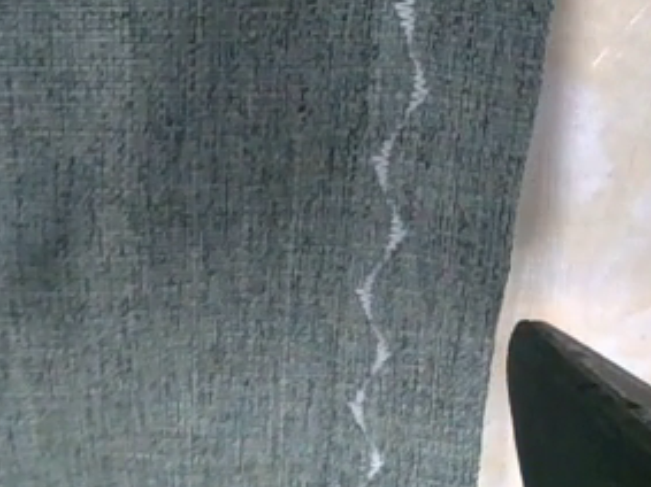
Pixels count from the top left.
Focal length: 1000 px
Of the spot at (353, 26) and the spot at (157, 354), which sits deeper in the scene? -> The spot at (157, 354)
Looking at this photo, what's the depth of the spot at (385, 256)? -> 15.8 cm
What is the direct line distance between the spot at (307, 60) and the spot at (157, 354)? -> 5.7 cm
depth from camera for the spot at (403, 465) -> 18.1 cm
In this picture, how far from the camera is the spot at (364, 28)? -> 13.9 cm
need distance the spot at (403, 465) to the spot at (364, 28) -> 8.2 cm
